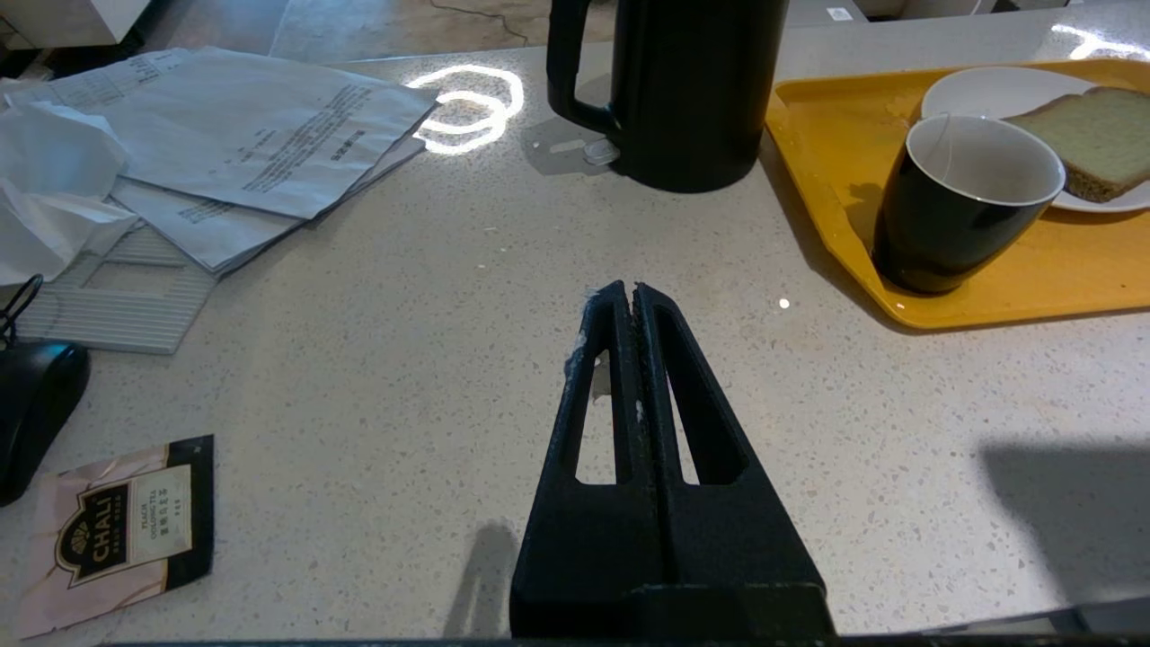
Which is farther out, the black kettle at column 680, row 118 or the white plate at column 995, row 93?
white plate

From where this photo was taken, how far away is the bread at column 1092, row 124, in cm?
49.9

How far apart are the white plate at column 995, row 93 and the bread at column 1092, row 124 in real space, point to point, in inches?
3.2

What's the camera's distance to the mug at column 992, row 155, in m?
0.392

